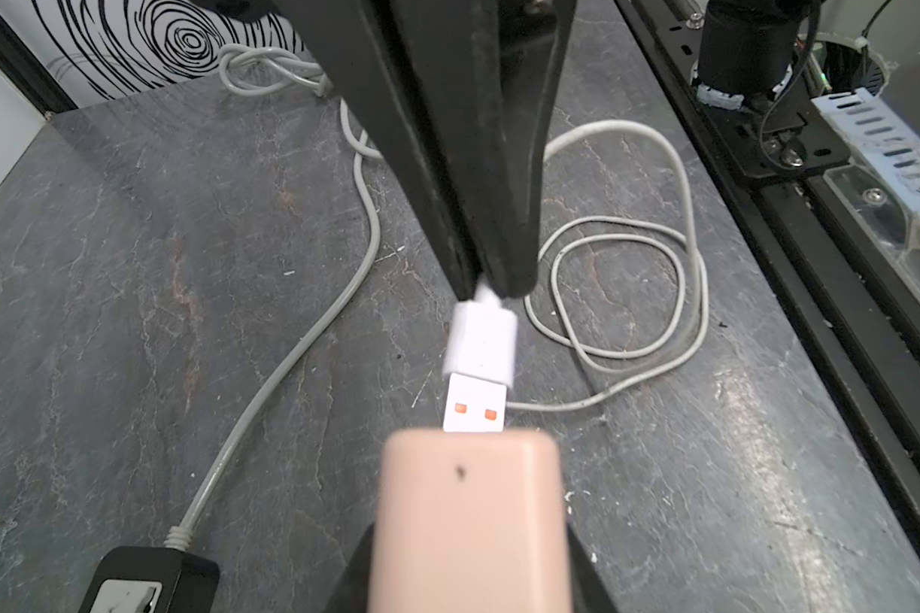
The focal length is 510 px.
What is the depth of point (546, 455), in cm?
7.2
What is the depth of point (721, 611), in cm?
21.5
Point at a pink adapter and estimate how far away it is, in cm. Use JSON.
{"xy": [467, 545], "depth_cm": 6.5}
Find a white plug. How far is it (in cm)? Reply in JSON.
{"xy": [483, 342], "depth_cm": 10.3}
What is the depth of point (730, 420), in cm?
26.0
